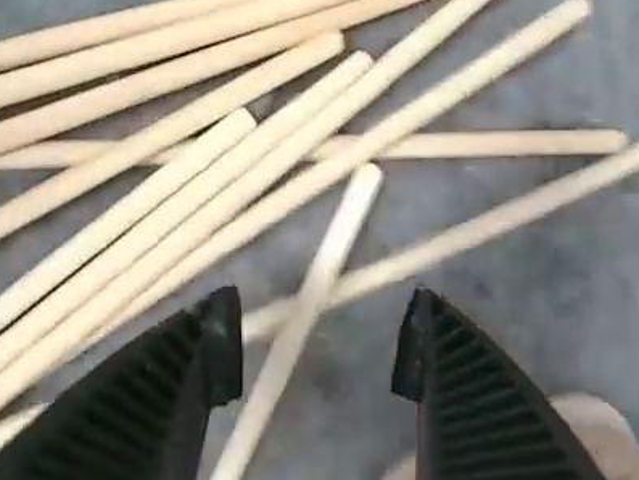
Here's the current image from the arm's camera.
**Question:** i need the depth for the single chopstick at x=311, y=277
**Answer:** 160 millimeters

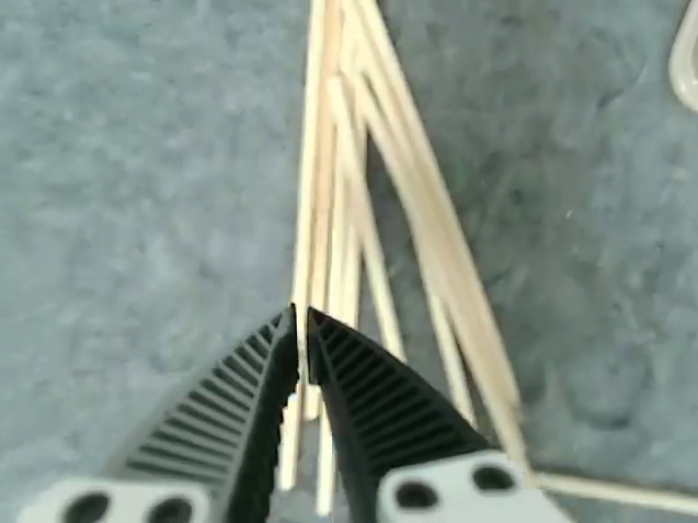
**Question:** i need the depth for the wooden chopsticks at x=332, y=120
**Answer:** 171 millimeters

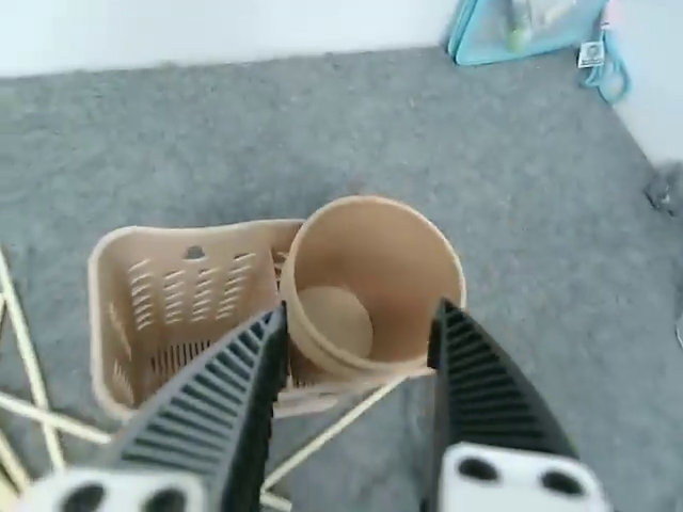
**Question:** i need the depth for the surface at x=549, y=385
**Answer:** 407 millimeters

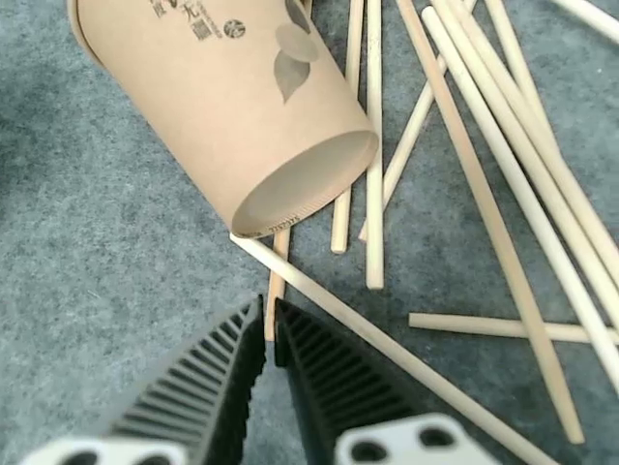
**Question:** i need the depth for the surface at x=555, y=369
**Answer:** 124 millimeters

